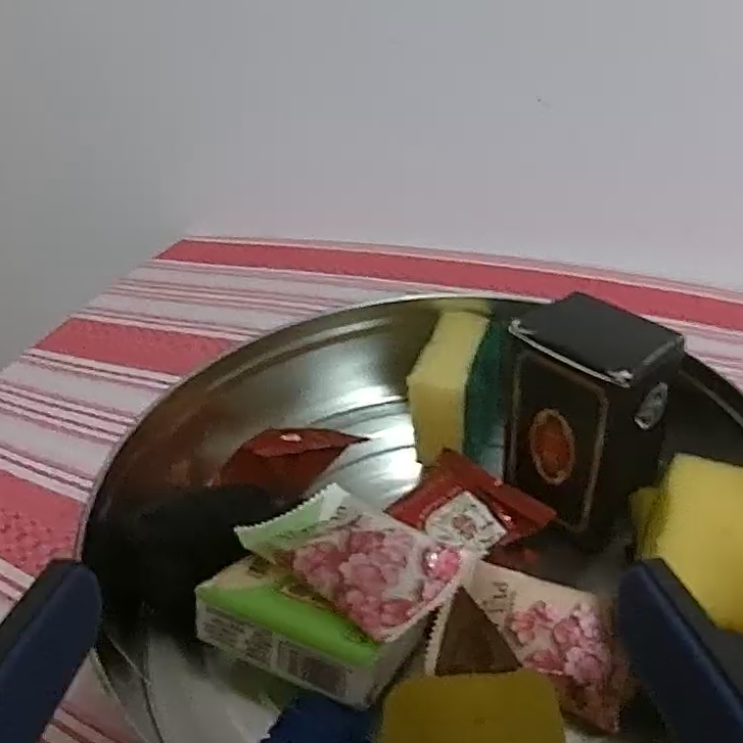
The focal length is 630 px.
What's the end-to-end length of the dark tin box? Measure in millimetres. 96
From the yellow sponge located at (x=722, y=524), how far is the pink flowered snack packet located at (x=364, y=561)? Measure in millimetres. 128
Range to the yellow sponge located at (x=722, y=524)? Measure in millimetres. 188
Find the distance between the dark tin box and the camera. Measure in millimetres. 222
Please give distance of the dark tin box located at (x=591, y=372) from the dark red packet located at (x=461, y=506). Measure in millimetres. 81
